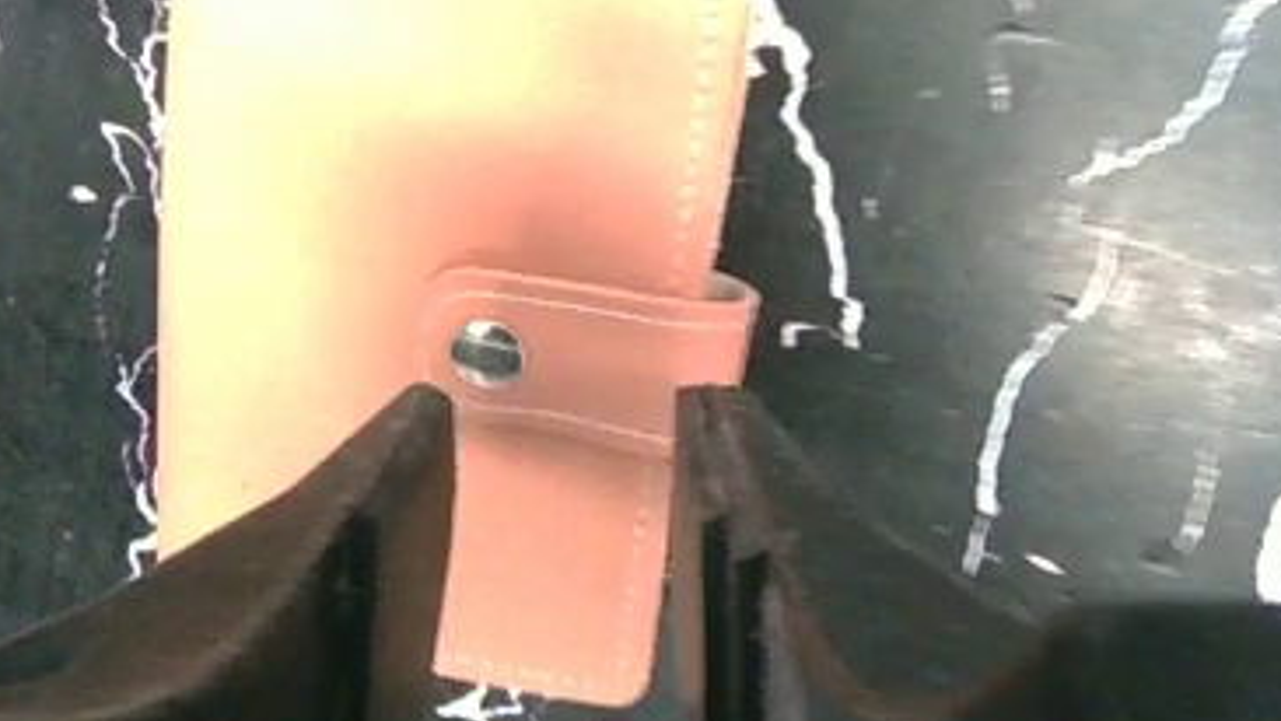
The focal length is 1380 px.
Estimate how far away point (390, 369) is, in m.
0.182
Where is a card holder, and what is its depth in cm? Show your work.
Location: (449, 134)
Edge pixels: (163, 277), (754, 308)
Apparent span = √((754 − 163)² + (308 − 277)²) = 592 px
True span ≈ 8.0 cm
Distance = focal length × true span ÷ apparent span = 1380 × 8.0 ÷ 592 = 18.6 cm
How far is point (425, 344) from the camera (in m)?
0.177
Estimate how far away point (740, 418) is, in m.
0.135
